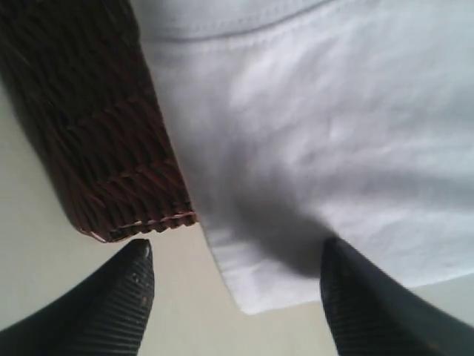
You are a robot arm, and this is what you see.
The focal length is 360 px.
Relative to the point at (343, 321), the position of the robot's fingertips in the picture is higher.
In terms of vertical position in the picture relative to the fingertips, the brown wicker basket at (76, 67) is further up.
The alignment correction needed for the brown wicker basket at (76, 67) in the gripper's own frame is 10 centimetres left and 5 centimetres up.
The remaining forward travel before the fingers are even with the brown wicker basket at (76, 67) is 13 centimetres.
